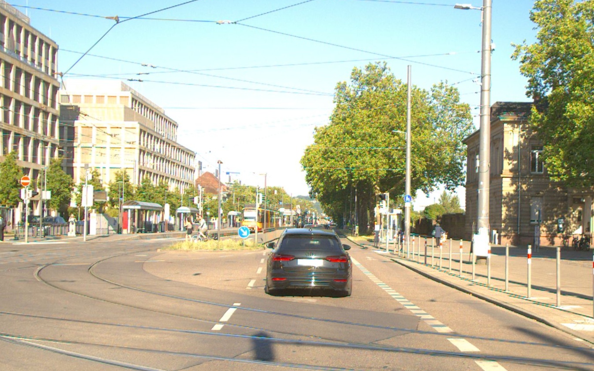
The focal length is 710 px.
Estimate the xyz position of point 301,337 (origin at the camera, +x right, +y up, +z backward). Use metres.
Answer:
(0.06, -1.93, -9.44)

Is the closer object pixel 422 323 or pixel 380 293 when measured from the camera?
pixel 422 323

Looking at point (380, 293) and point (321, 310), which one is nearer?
point (321, 310)

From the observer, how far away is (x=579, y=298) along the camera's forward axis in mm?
14516

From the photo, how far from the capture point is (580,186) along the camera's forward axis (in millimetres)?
45664

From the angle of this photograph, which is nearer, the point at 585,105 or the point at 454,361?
the point at 454,361

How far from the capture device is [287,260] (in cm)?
1443

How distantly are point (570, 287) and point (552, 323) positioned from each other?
6659 millimetres

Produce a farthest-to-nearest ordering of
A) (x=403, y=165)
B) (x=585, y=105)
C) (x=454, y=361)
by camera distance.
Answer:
(x=403, y=165)
(x=585, y=105)
(x=454, y=361)

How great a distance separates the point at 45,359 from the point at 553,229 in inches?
2107

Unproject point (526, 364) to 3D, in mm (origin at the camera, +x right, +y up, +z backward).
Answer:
(2526, -1881, -7646)

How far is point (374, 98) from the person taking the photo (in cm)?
7387

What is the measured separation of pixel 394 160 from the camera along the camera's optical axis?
70.9 meters

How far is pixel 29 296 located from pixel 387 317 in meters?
7.17

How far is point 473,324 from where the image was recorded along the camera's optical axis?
1092 centimetres

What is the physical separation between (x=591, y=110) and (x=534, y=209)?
1313 cm

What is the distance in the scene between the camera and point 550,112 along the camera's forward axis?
165 feet

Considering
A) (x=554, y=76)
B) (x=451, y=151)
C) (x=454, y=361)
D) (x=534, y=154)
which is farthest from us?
(x=451, y=151)

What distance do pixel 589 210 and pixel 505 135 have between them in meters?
9.06

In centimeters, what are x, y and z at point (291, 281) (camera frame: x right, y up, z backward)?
(-10, -183, -1428)

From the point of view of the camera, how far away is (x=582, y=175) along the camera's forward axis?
56.1 meters

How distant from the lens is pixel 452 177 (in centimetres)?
7849

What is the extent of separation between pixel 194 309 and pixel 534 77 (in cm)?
4766
